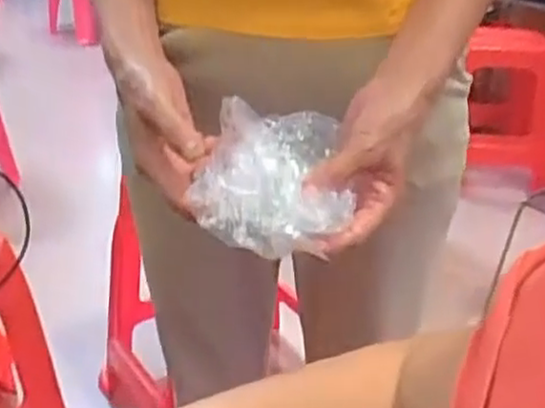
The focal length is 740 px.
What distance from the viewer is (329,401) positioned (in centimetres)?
37.0

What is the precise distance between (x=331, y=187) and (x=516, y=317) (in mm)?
246

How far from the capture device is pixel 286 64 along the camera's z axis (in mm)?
562

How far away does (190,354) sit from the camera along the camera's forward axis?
76.1cm

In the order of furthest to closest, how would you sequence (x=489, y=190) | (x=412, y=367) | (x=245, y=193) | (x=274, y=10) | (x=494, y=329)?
1. (x=489, y=190)
2. (x=274, y=10)
3. (x=245, y=193)
4. (x=412, y=367)
5. (x=494, y=329)

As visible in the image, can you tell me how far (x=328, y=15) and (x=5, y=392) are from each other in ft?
4.020

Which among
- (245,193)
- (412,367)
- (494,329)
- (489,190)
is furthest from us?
(489,190)

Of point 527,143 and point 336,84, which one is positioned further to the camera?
point 527,143

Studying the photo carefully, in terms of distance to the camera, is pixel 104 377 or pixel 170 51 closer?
pixel 170 51

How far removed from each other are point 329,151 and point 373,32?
0.104m

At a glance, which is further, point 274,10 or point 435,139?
point 435,139

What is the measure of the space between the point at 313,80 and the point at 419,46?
0.313 feet

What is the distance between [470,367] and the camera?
0.257 metres

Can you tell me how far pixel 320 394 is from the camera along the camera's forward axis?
37.1 centimetres

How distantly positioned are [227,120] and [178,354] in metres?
0.345

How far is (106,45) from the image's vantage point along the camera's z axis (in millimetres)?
527

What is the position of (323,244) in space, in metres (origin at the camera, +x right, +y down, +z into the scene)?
(0.033, 0.026, 0.475)

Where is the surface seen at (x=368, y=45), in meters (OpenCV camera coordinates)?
(0.073, -0.120, 0.555)

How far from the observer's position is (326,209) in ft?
1.519

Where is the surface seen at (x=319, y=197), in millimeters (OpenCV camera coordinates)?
(29, -4, 460)

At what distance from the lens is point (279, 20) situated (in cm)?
54.1

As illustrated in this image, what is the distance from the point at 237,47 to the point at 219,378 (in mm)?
378

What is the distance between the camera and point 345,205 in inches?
18.38
